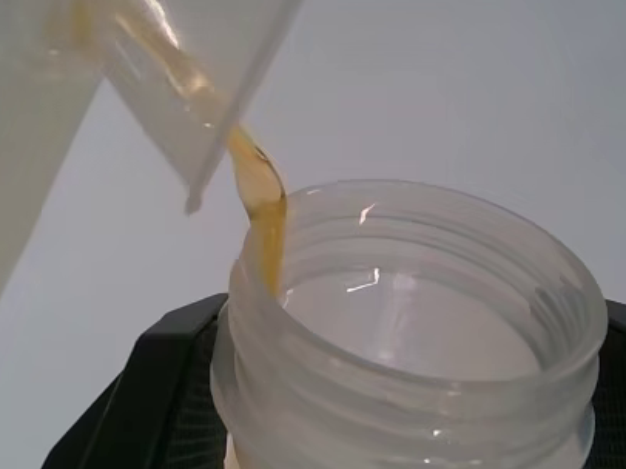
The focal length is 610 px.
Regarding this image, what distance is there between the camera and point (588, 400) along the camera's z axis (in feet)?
0.254

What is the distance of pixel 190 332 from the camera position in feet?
0.251

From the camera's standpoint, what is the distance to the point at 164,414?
65 mm

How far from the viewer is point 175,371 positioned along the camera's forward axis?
70 mm

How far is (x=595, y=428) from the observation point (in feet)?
0.260

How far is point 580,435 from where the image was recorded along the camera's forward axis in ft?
0.255
